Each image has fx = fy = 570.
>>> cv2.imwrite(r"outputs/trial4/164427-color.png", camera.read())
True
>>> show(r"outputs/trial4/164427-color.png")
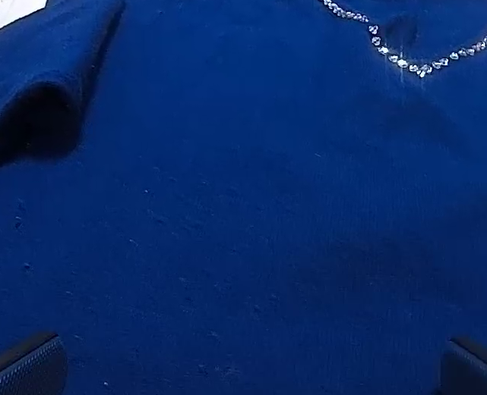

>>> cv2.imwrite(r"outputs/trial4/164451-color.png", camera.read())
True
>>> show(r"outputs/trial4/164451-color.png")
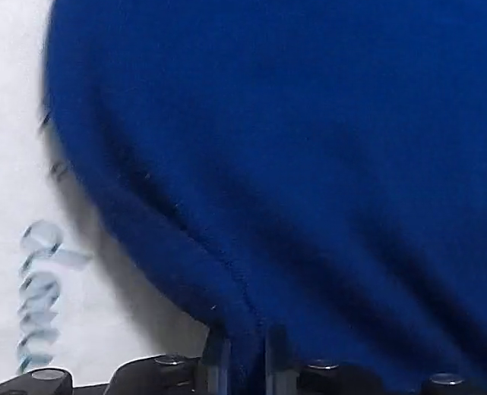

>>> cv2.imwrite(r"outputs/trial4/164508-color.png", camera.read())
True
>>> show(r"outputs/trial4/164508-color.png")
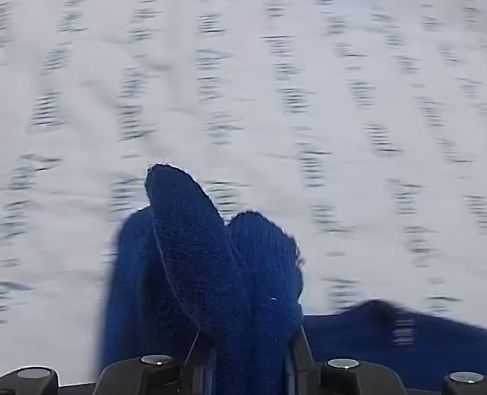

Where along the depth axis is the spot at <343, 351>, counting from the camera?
Approximately 29.5 centimeters.

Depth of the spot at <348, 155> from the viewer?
Approximately 41.7 centimeters.

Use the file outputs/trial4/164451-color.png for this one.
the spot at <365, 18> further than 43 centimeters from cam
No.

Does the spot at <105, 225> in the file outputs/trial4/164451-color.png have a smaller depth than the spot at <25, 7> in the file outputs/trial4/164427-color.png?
Yes.

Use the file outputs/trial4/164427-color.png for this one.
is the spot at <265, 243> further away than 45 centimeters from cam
No.

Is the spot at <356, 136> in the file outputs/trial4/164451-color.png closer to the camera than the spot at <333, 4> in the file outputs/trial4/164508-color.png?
Yes.

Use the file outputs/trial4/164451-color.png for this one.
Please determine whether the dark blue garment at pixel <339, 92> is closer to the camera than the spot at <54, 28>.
No.

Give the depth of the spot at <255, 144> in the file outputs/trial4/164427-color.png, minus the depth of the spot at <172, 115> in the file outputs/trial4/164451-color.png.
3.9 centimeters.

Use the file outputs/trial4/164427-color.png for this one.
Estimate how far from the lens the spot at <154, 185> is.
Approximately 21.9 centimeters.

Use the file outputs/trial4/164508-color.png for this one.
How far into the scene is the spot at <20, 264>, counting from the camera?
Approximately 29.6 centimeters.

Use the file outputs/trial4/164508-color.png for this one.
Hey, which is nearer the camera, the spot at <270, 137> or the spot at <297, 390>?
The spot at <297, 390>.

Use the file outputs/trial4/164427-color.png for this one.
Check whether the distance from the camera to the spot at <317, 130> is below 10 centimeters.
No.

